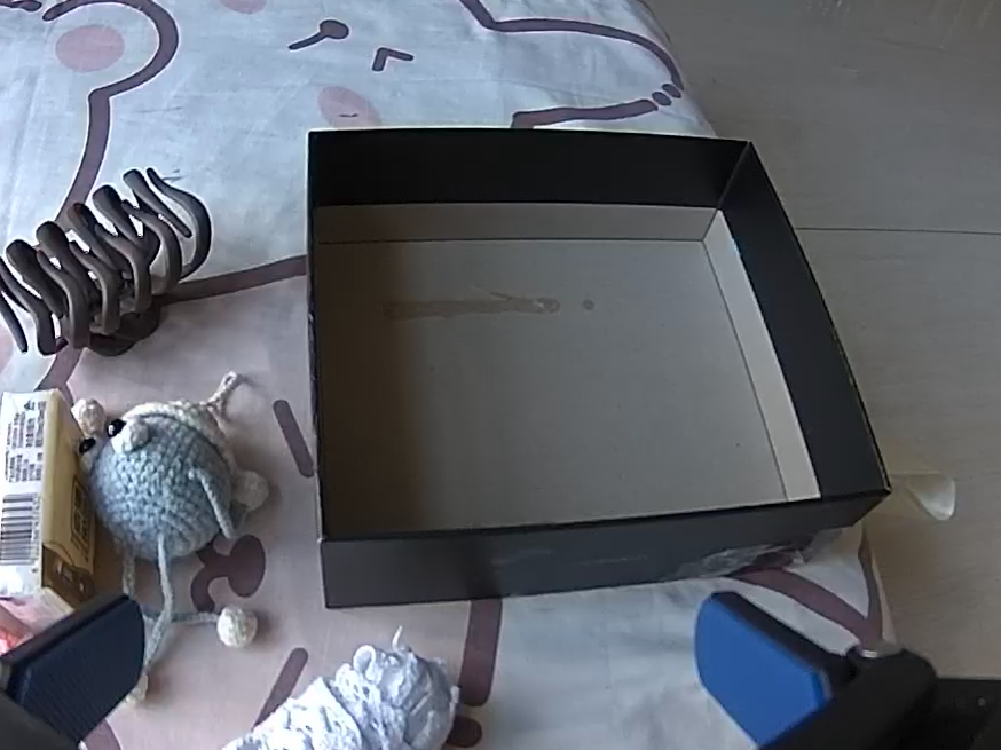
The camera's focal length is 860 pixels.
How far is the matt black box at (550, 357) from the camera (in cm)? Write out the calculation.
Physical size: about 21.6 cm
Edges: (312, 370), (838, 342)
Size in pixels = sqrt((838 - 312)^2 + (370 - 342)^2) = 527 px
Distance = focal length * physical size / size in pixels = 860 * 21.6 / 527 = 35.2 cm
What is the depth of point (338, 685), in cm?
26.3
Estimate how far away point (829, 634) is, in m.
0.32
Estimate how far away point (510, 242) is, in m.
0.40
